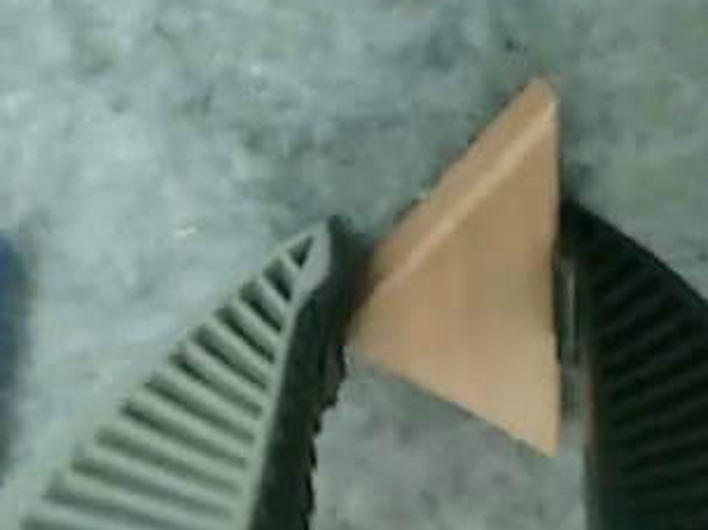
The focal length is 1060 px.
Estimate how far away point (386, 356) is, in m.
0.113
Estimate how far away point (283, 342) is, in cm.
9.9
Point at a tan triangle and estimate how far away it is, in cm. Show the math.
Location: (480, 307)
Edges: (369, 269), (554, 268)
Size in pixels = √((554 − 369)² + (269 − 268)²) = 185 px
Actual size ≈ 1.9 cm
Distance from the camera = focal length × actual size / size in pixels = 1060 × 1.9 / 185 = 10.9 cm
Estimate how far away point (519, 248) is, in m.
0.110
